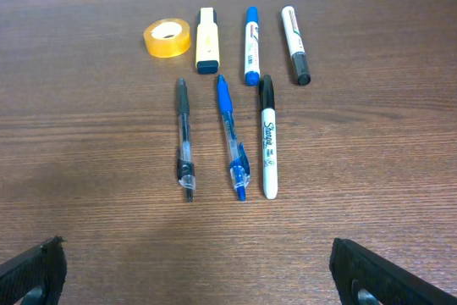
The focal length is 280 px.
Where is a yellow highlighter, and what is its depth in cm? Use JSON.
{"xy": [207, 53], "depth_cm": 30.3}
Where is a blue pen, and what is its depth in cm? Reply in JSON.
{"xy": [239, 166], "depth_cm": 22.3}
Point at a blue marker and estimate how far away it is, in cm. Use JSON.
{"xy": [250, 32], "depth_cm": 31.9}
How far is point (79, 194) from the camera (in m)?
0.229
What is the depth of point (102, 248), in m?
0.201
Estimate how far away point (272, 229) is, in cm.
20.0
